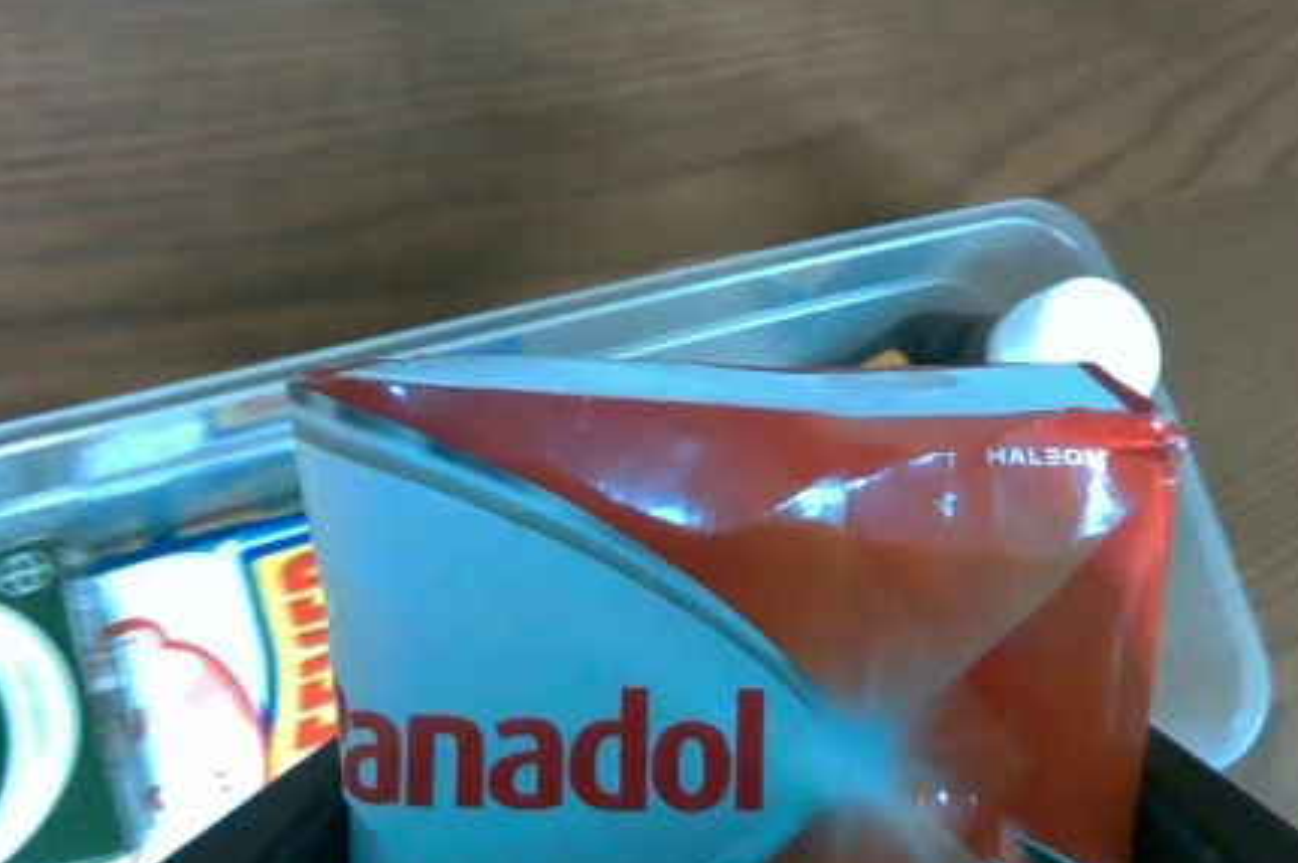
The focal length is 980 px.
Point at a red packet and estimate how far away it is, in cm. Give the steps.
Location: (747, 601)
Edge pixels: (332, 652), (1153, 656)
Apparent span = √((1153 − 332)² + (656 − 652)²) = 821 px
True span ≈ 5.9 cm
Distance from the camera = focal length × true span ÷ apparent span = 980 × 5.9 ÷ 821 = 7.0 cm
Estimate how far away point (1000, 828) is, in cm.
7.1
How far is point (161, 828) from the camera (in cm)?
20.1
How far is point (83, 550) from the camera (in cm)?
19.7
